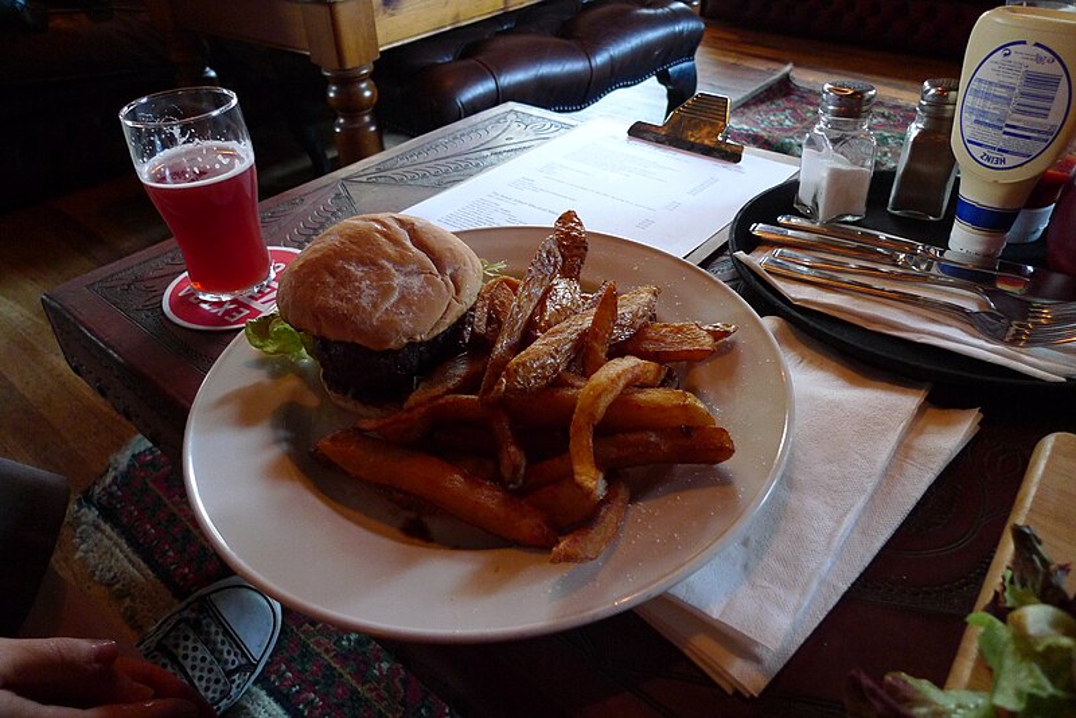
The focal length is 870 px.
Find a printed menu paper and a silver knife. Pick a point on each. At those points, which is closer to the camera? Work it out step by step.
Printed menu paper: at (612, 190), depth ~ 64.0 cm
Silver knife: at (907, 246), depth ~ 49.6 cm
Depths: 49.6 < 64.0
Closer: silver knife
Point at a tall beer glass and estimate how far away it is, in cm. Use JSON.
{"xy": [203, 184], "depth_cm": 48.5}
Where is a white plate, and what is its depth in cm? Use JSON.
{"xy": [474, 572], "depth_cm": 32.4}
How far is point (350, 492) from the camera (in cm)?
38.1
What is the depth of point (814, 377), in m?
0.426
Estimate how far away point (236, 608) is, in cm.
64.9
